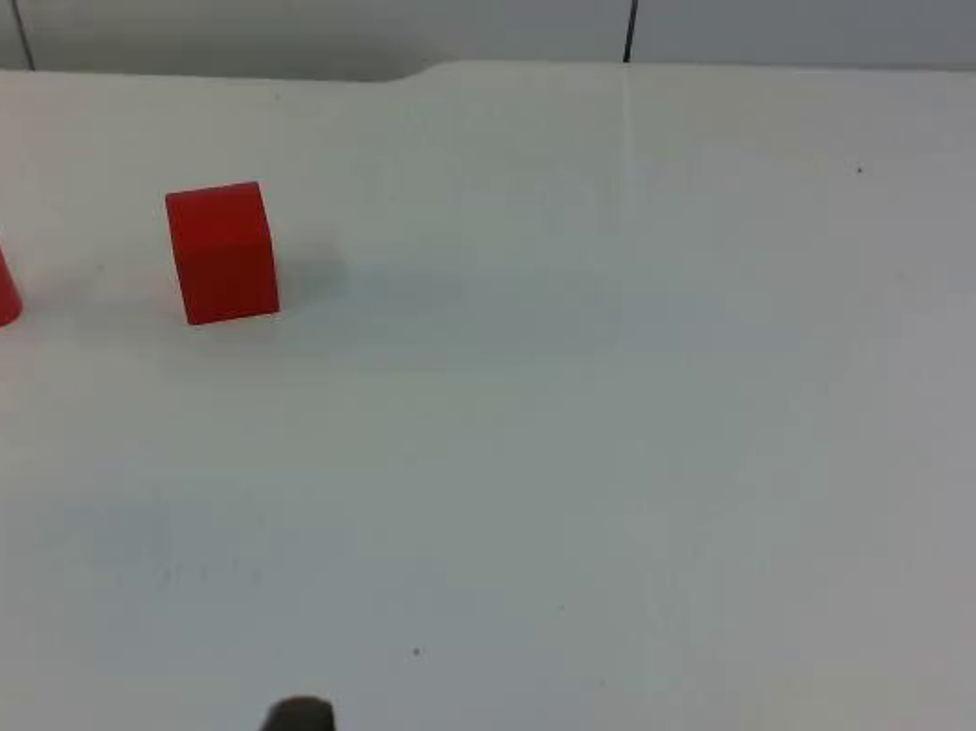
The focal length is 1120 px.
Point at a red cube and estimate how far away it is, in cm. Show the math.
Pixel: (223, 247)
Endpoints: (213, 188), (233, 317)
Size in the image = sqrt((233 - 213)^2 + (317 - 188)^2) = 131 px
True size ≈ 6.4 cm
Distance = focal length * true size / size in the image = 1120 * 6.4 / 131 = 54.7 cm
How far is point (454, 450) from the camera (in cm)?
51.5
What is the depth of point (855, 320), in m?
0.568
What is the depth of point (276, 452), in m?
0.516
